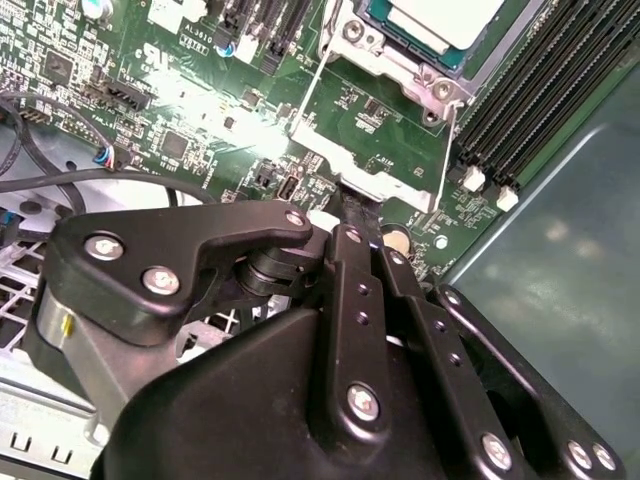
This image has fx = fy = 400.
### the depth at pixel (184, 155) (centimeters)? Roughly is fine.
Estimated at 20cm.

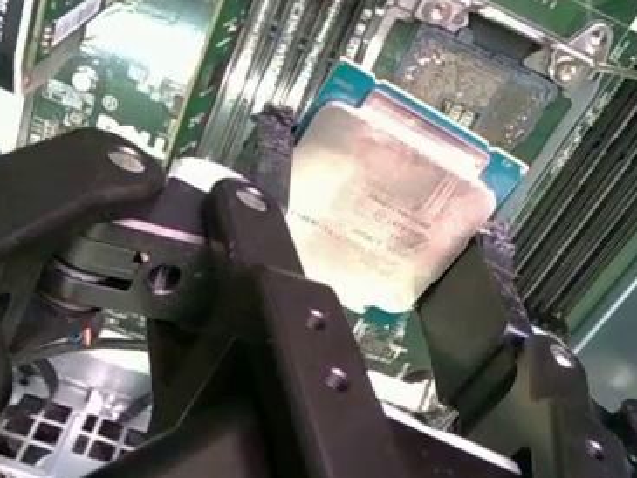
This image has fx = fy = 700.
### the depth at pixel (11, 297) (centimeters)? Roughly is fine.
Estimated at 9cm.

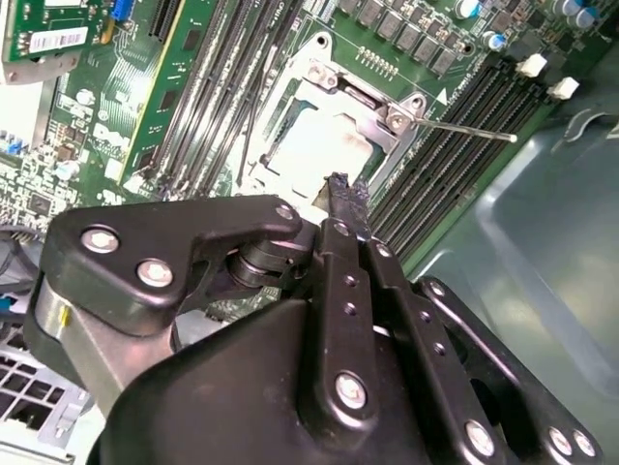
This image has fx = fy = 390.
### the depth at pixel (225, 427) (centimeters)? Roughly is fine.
Estimated at 6cm.

